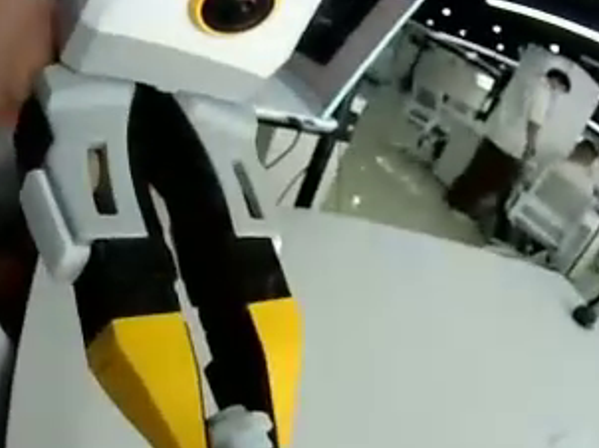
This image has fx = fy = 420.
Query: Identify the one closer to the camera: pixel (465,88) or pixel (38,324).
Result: Pixel (38,324).
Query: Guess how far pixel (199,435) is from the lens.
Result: 94 mm.
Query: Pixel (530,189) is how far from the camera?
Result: 2806 mm.
